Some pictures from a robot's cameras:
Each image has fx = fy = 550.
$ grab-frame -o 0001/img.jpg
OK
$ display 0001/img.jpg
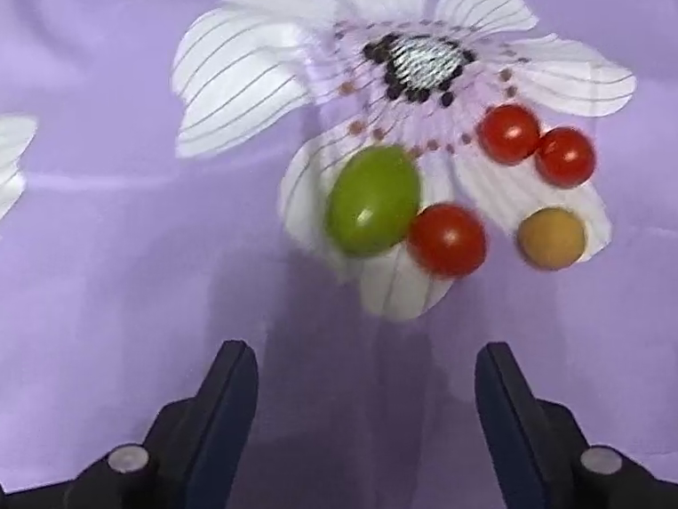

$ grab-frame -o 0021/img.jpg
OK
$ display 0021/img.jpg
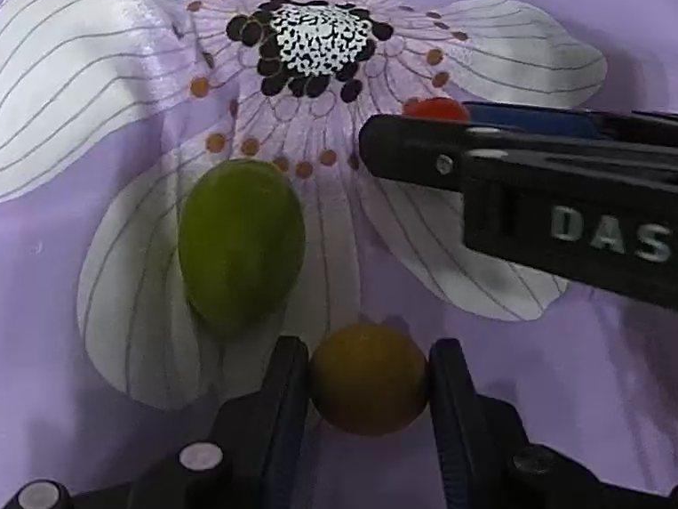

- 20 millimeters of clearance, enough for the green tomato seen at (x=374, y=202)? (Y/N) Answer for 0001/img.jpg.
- N
